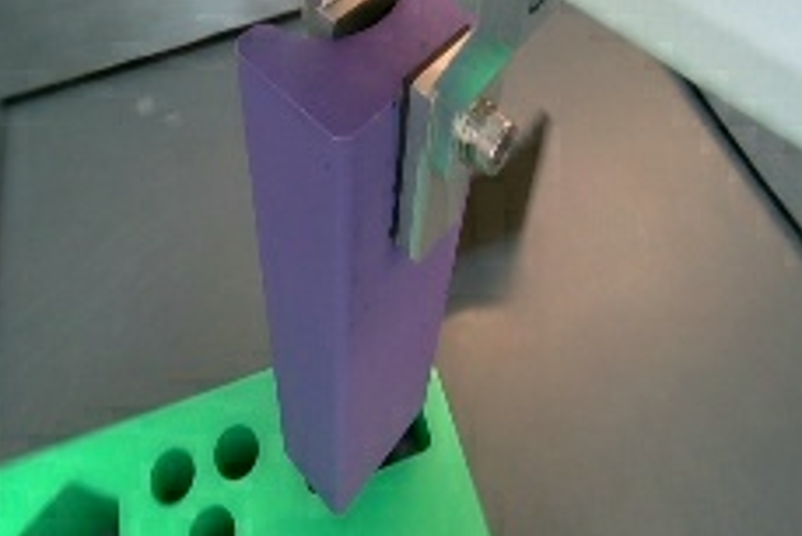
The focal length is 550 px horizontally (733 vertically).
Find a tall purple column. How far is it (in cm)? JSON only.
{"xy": [351, 320], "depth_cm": 15.6}
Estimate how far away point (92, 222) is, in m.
0.401
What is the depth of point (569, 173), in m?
0.398
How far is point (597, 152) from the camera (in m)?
0.405
